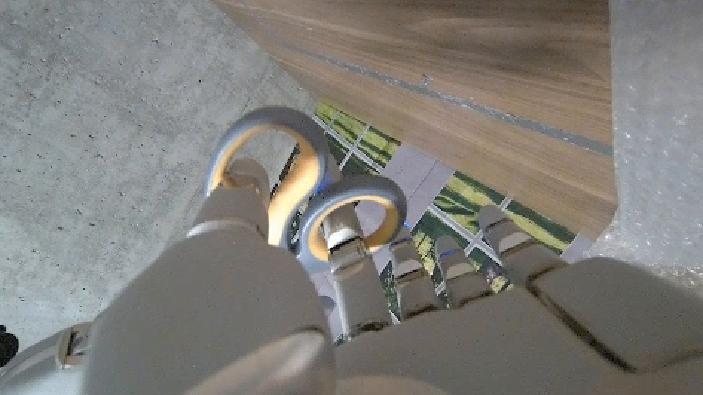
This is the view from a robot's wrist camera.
Q: Camera distance of the point at <436, 177>?
A) 33.9 cm B) 65.7 cm C) 17.5 cm
A: B) 65.7 cm
Q: Camera distance of the point at <528, 60>?
A) 23.0 cm B) 35.9 cm
A: A) 23.0 cm
Q: Camera distance of the point at <541, 125>?
A) 79.7 cm B) 132.4 cm C) 48.0 cm D) 28.9 cm
A: D) 28.9 cm
Q: Camera distance of the point at <552, 210>?
A) 46.2 cm B) 11.1 cm C) 28.7 cm D) 17.8 cm
A: A) 46.2 cm
Q: Camera distance of the point at <156, 251>?
A) 273.2 cm B) 157.6 cm C) 90.9 cm
A: C) 90.9 cm
Q: Camera distance of the point at <260, 48>?
A) 87.6 cm B) 46.0 cm C) 167.1 cm D) 318.5 cm
A: A) 87.6 cm
Q: Estimate the distance from the camera to the point at <153, 222>.
A) 181.5 cm B) 261.4 cm C) 126.0 cm D) 87.5 cm
A: D) 87.5 cm
